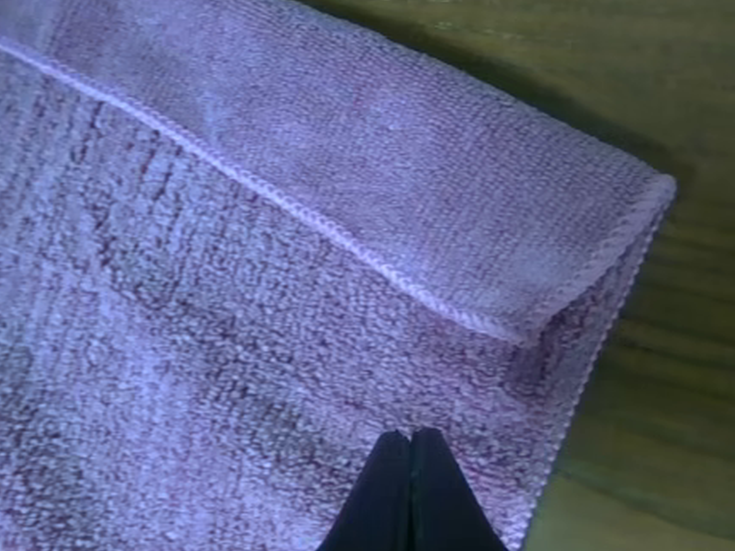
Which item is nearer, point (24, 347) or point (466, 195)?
point (466, 195)

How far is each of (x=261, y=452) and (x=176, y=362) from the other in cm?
3.5

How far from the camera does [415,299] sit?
139 millimetres

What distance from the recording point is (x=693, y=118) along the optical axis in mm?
123

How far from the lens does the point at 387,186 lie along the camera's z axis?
14.0 centimetres

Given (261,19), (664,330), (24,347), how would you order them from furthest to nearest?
(24,347), (261,19), (664,330)

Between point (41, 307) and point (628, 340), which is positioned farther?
point (41, 307)

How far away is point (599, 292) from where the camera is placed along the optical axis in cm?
12.5

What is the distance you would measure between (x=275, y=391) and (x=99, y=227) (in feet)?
0.239

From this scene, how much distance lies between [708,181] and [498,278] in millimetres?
53

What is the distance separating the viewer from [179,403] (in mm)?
155

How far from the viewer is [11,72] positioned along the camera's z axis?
0.181m

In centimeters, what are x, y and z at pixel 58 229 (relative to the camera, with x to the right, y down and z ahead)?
(-9.2, -1.4, 17.1)

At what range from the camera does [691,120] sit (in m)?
0.123

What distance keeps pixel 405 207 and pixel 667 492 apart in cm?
9.0

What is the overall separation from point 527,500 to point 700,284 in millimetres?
64

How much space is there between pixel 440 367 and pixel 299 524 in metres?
0.054

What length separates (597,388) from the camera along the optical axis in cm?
12.6

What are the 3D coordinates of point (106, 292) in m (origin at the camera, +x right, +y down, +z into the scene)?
(-0.075, 0.005, 0.165)

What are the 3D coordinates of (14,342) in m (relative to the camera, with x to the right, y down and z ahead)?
(-0.106, 0.020, 0.174)

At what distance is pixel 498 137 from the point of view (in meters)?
0.129

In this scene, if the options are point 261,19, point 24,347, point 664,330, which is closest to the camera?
point 664,330

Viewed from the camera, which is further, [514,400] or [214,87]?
[214,87]
